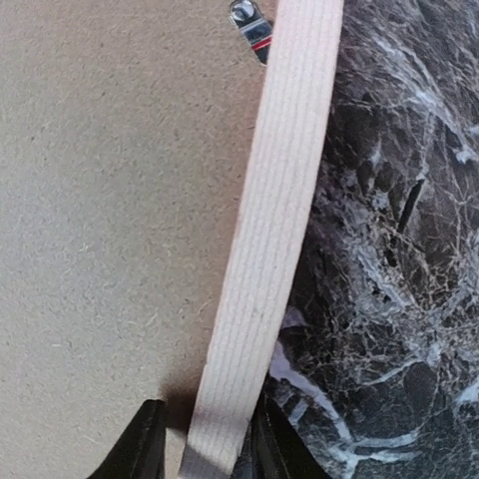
how far ahead of the gripper tips is the small metal clip along its axis
Measure in cm.

3.5 centimeters

How far must I translate sideways so my jaws align with the small metal clip in cm?

right: 1.0 centimeters

